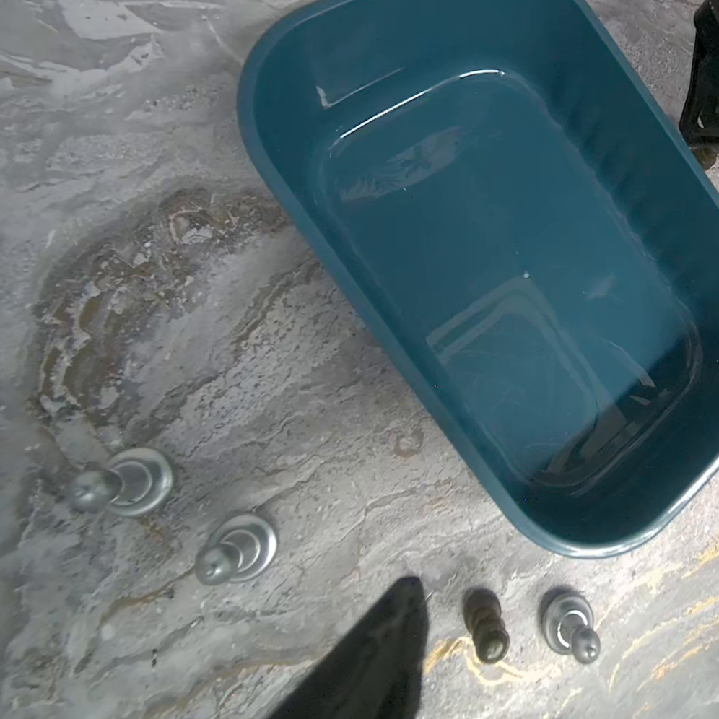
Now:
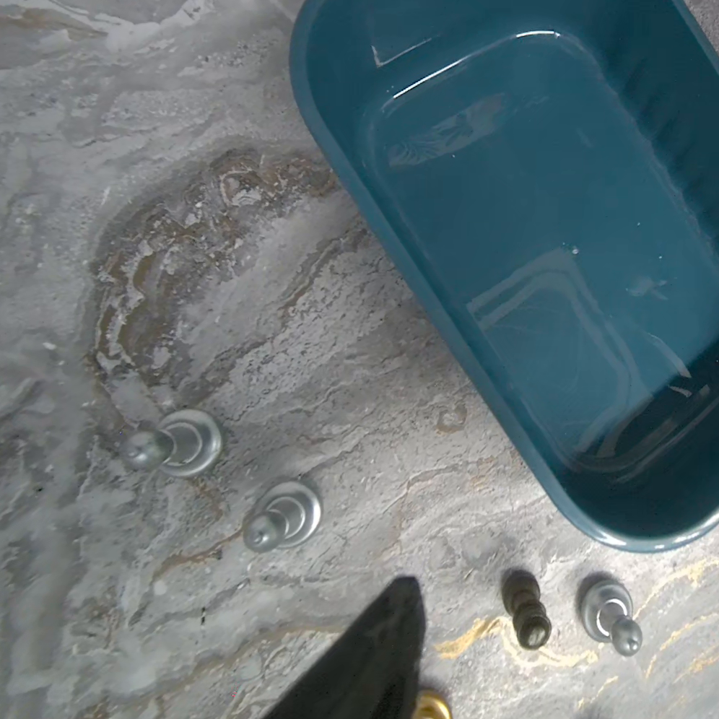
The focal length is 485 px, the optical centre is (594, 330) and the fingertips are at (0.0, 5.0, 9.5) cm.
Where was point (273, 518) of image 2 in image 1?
[226, 550]
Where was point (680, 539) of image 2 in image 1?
[635, 545]
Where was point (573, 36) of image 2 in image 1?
[517, 74]
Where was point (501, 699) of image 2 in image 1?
out of view
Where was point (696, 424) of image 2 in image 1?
[647, 436]
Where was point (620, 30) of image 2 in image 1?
[559, 68]
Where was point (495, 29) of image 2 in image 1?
[441, 70]
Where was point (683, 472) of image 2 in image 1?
[637, 481]
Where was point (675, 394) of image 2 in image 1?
[633, 403]
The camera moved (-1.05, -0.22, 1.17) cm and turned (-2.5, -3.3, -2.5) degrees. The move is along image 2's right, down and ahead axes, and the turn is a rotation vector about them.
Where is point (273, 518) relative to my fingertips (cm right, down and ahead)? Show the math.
Match in image 1: (226, 550)
Lens distortion: small
With the camera's turn undone = (226, 550) rotated by (2.5, 3.3, 2.5) degrees = (266, 502)
Shift in y = 502 − 518 = -16 px
Pixels from centre = 502 − 330 = 172 px
Depth = (focal length × move down − pixels from centre × move ahead) / shift = (485 × (-0.22) − 172 × 1.17) / (-16) = (-106.7 − 201.24) / (-16) = -307.94 / (-16) = 19.2 cm
Right of the camera ≈ -12.8 cm
Down from the camera ≈ 7.0 cm
Offset = (right, down, depth) − fingertips = (-12.8, 7.0, 19.2) − (0.0, 5.0, 9.5) = (-12.8, 2.0, 9.7) cm
Is that point where the fingertips would close? no
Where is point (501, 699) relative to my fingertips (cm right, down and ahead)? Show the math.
Match in image 1: out of view, so can't triangulate
Estimated depth ≈ 21.7 cm
Right of the camera ≈ -4.2 cm
Down from the camera ≈ 15.5 cm
Offset = (right, down, depth) − fingertips = (-4.2, 15.5, 21.7) − (0.0, 5.0, 9.5) = (-4.2, 10.5, 12.2) cm
Is that point where the fingertips would close? no
